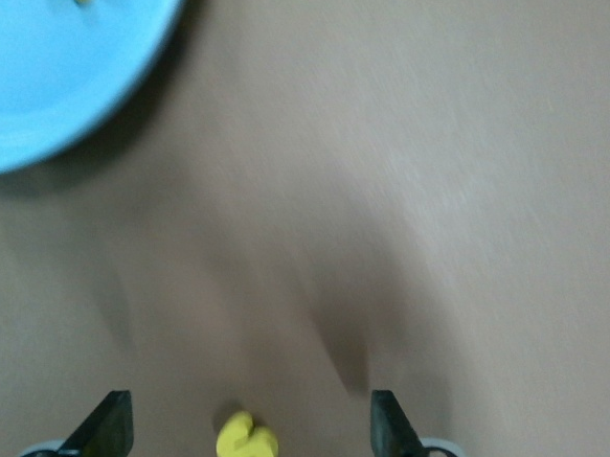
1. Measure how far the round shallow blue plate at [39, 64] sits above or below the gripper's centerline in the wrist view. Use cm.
up: 13.7 cm
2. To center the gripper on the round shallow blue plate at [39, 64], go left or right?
left
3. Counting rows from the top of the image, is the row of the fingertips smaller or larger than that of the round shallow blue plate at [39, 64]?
larger
